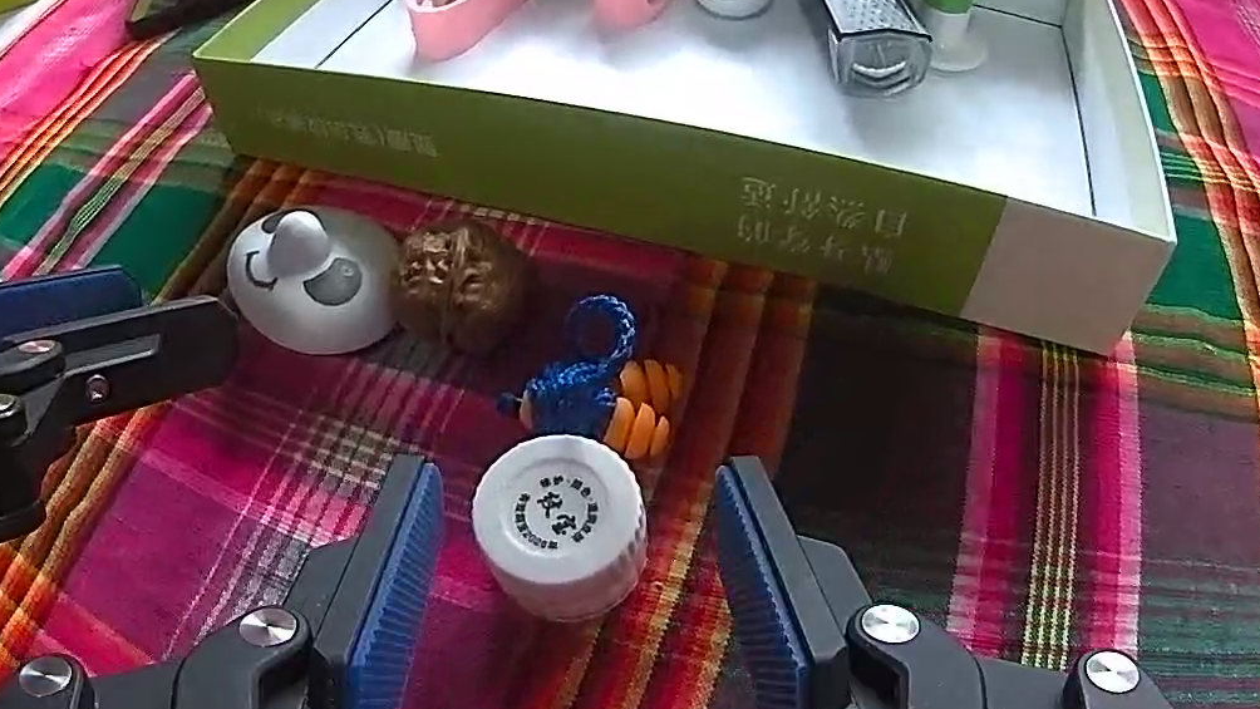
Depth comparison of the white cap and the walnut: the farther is the walnut.
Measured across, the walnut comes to 0.026 m.
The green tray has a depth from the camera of 0.161 m.
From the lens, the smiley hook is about 0.153 m away.
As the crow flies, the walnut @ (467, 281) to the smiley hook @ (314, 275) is 0.034 m.
